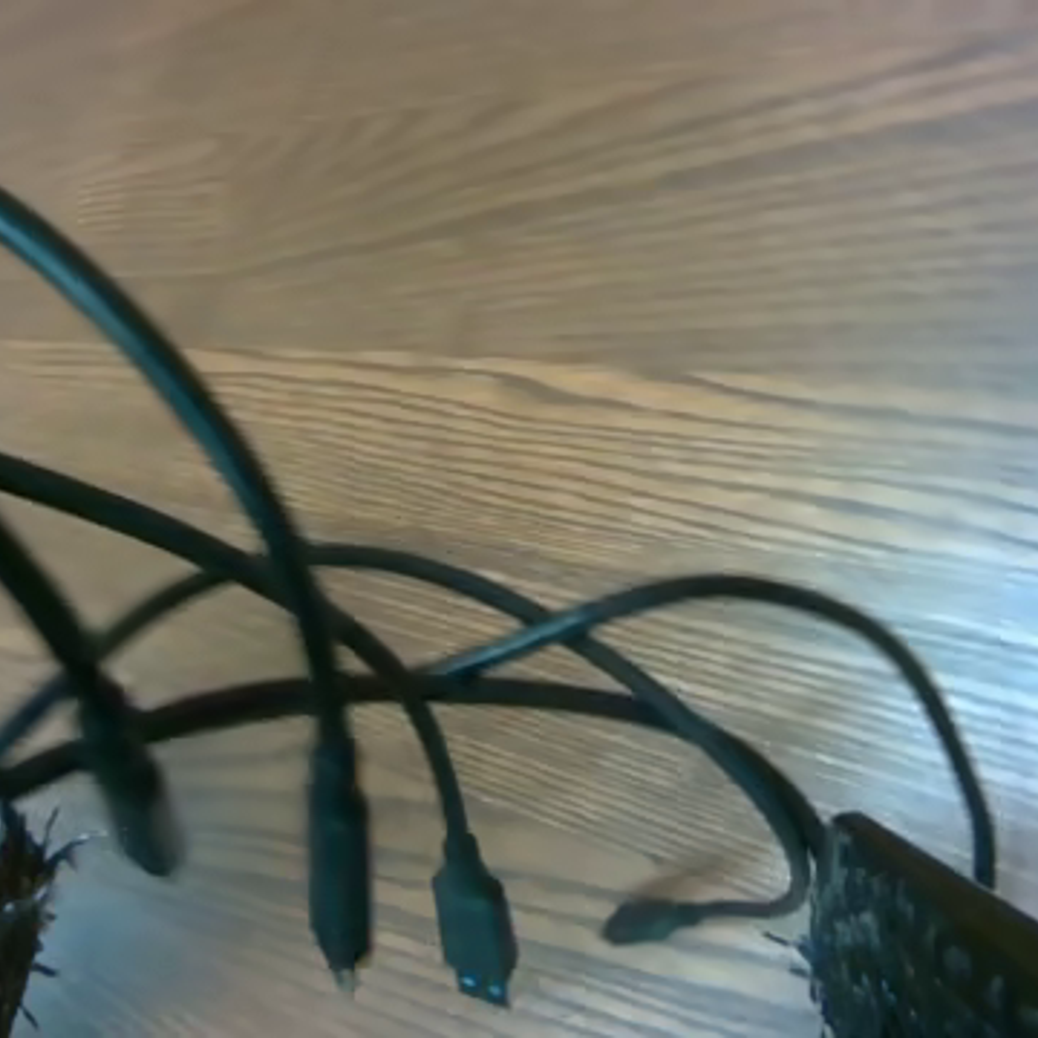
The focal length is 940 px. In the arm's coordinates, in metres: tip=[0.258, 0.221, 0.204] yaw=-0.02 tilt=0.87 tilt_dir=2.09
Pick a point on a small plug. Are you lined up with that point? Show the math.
Small plug: at (650, 918)
Where the gripper would land if lowered vertically: (820, 814)
Gap right in the picture ≈ -0.053 m
Gap up in the picture ≈ -0.032 m
Picture right, in the arm's axes = (cos(yaw), sin(yaw)) = (cos(-0.02), sin(-0.02)) = (1.000, -0.020)
Picture up, in the arm's axes = (-sin(yaw), cos(yaw)) = (0.020, 1.000)
Move = gap right × picture right + gap up × picture up = -0.053 × (1.000, -0.020) + (-0.032) × (0.020, 1.000) = (-0.054, -0.031) m
Target = tip + move = (0.258, 0.221) + (-0.054, -0.031) = (0.204, 0.190) m
Distance to move = √((-0.054)² + (-0.031)²) = 0.062 m
Lined up (within 0.02 m)? 0.062 ≥ 0.02, so no
